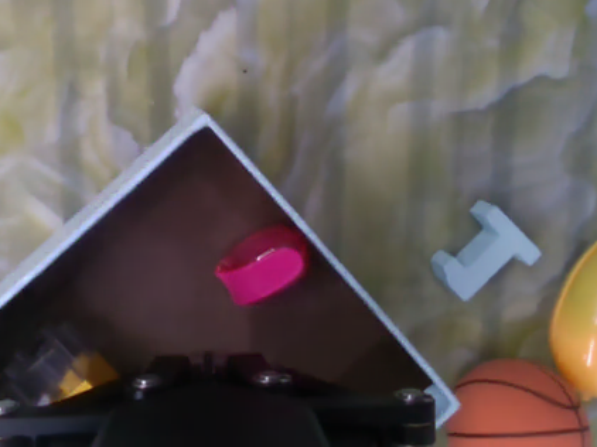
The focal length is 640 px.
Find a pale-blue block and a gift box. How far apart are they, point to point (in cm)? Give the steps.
Pale-blue block: pixel (501, 244), depth ≈ 29.0 cm
Gift box: pixel (118, 282), depth ≈ 29.3 cm
Difference in the image plane ≈ 17.5 cm
Depth difference = 29.3 - 29.0 = 0.3 cm
Straight-line distance = √(difference in the image plane² + depth difference²) = √(17.5² + 0.3²) = 17.5 cm
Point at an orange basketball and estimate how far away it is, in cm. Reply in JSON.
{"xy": [519, 412], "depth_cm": 26.7}
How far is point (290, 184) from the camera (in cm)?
29.4
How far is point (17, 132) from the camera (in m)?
0.279
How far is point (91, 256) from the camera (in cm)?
29.0
